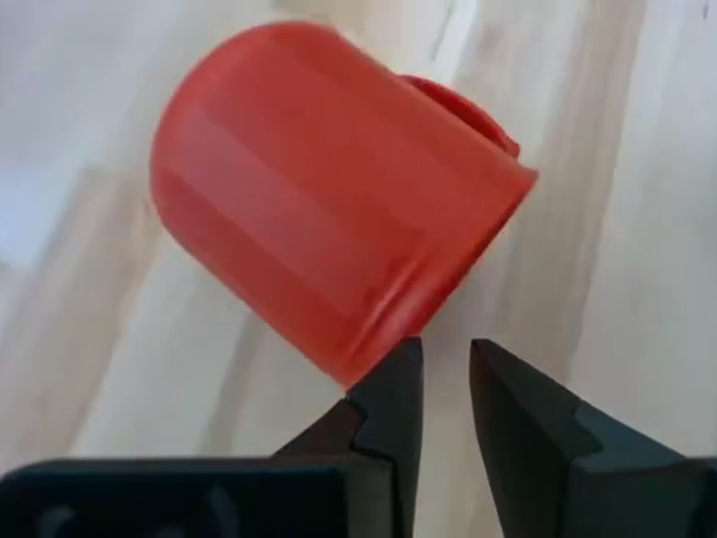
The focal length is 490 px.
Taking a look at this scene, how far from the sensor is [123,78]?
21.4 centimetres

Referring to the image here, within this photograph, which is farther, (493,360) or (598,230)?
(598,230)

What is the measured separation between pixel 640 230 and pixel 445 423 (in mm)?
112

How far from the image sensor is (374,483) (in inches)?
1.72

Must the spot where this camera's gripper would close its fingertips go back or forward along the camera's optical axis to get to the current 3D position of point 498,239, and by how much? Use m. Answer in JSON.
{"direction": "forward", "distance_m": 0.084}

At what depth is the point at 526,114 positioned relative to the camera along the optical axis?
201mm

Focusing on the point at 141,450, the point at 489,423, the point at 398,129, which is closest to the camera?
the point at 489,423

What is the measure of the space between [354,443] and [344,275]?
0.058 m

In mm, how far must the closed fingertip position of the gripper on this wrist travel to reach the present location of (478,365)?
15

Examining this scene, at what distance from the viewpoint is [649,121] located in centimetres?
19.8

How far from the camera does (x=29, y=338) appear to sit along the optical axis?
0.196 meters

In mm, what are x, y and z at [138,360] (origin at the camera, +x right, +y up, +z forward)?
(-83, -35, 191)

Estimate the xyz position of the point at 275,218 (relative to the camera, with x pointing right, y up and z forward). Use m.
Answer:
(-0.020, 0.012, 0.121)

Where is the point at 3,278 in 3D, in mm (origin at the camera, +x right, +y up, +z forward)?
(-138, -4, 201)

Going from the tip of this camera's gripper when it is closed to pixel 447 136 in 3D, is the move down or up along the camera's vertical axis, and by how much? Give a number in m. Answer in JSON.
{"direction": "up", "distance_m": 0.053}

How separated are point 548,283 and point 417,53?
114mm

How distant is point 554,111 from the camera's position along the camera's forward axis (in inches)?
7.91

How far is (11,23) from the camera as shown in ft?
0.728

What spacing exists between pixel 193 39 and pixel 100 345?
5.25 inches

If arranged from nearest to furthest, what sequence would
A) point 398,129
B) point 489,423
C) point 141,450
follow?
point 489,423 < point 398,129 < point 141,450

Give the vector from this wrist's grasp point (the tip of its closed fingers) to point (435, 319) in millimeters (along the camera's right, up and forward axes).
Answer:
(10, 1, 80)

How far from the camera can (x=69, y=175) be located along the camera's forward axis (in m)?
0.207

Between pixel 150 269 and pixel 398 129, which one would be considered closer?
pixel 398 129

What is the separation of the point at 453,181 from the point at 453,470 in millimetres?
116

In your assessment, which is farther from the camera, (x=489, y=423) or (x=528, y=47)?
(x=528, y=47)

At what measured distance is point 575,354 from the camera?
0.182 m

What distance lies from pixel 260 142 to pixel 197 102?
0.067 ft
